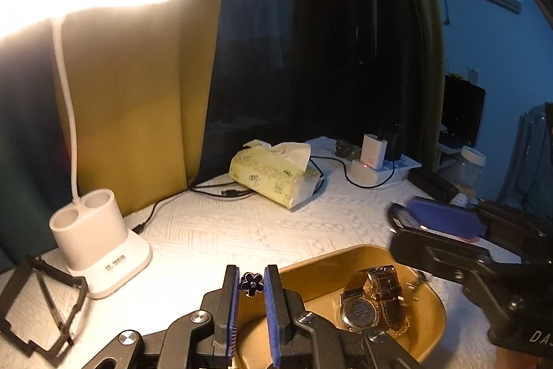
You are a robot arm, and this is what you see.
Q: To start with the leftmost of the two items in the image, which should the arm pick up, the tissue pack or the white desk lamp?
A: the white desk lamp
Q: Which way should I push the white desk lamp to get it closer to the tissue pack: left or right, from the camera's view?
A: right
